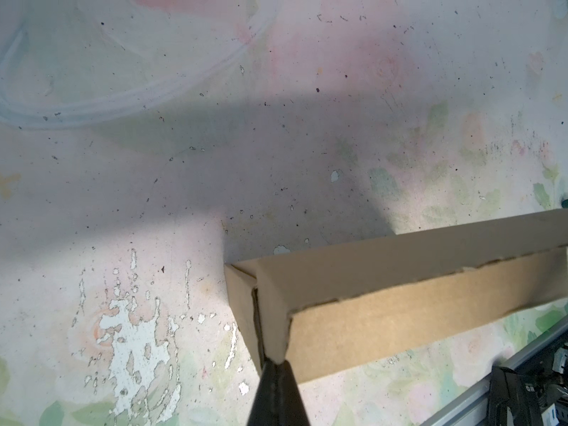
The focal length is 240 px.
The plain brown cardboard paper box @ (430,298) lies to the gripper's right.
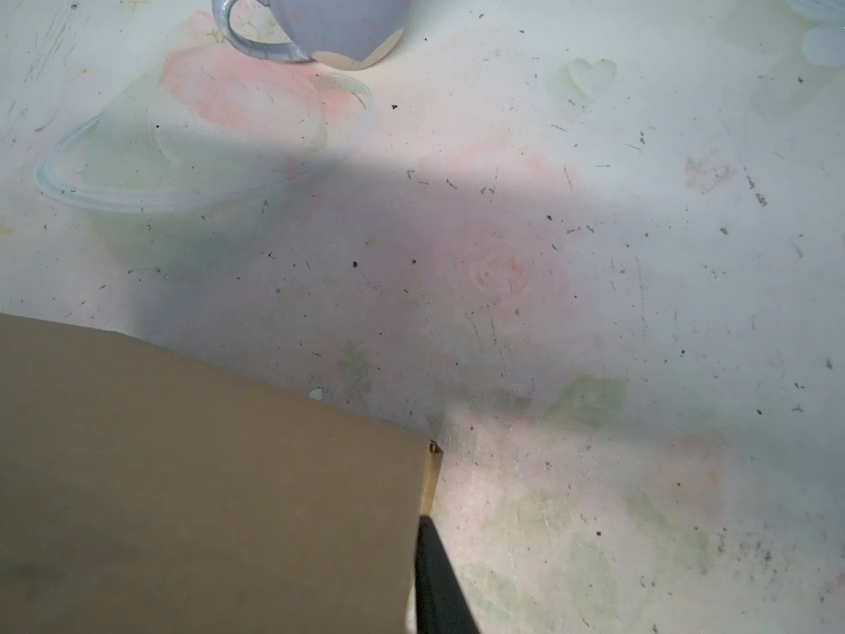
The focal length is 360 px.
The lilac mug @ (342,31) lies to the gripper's left.
